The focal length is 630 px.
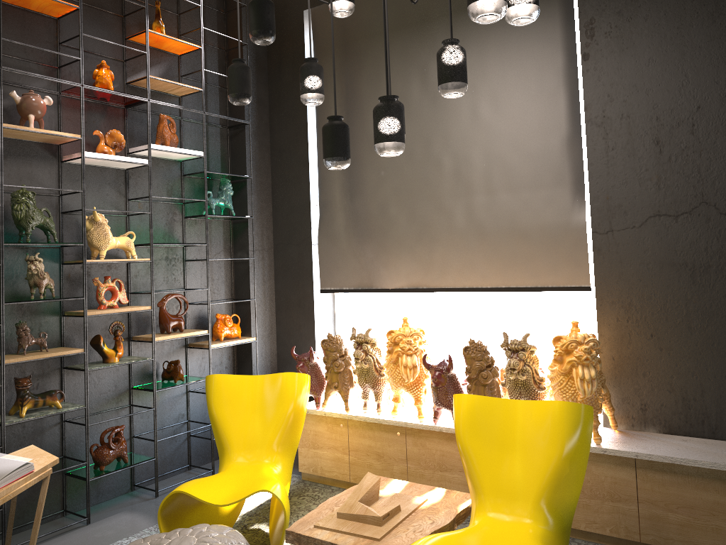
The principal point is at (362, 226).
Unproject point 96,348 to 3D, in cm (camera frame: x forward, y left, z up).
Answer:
(410, 174, -80)

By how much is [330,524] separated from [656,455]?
1.63 meters

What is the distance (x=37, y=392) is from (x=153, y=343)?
752 millimetres

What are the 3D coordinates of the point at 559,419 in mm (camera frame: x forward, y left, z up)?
(2747, -859, -840)

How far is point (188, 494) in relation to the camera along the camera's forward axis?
10.3ft

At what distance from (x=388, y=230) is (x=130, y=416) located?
2.29 m

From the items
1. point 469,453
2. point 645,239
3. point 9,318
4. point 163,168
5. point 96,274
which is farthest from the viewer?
point 163,168

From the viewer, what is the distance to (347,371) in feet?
14.0

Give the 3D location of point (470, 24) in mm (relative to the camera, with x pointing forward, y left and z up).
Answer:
(4454, -763, 1437)

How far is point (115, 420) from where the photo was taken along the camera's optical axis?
434 centimetres

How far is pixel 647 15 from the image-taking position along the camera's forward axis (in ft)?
11.7

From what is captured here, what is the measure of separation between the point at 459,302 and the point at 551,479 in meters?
2.12

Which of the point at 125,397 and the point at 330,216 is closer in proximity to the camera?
the point at 125,397

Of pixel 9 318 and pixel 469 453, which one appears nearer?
pixel 469 453

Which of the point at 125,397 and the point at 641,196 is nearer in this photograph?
the point at 641,196

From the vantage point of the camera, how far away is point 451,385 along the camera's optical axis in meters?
3.76

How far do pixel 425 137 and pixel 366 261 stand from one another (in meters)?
1.07

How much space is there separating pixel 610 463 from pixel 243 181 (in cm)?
347

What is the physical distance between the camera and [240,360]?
5270 mm

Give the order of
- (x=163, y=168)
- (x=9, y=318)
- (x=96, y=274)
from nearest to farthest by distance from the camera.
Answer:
(x=9, y=318) → (x=96, y=274) → (x=163, y=168)

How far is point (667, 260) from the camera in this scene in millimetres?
3487

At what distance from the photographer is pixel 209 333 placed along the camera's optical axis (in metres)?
4.72

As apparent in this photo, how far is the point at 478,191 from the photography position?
4.39 meters
